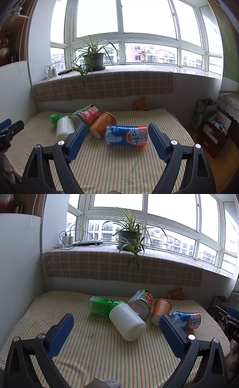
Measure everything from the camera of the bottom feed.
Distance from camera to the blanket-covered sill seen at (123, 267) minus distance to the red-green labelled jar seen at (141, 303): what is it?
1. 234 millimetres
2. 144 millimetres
2

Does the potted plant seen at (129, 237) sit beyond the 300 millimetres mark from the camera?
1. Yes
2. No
1

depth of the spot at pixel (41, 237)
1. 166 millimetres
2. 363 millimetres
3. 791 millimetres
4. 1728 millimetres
2

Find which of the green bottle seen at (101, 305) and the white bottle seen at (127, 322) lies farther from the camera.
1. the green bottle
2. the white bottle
1

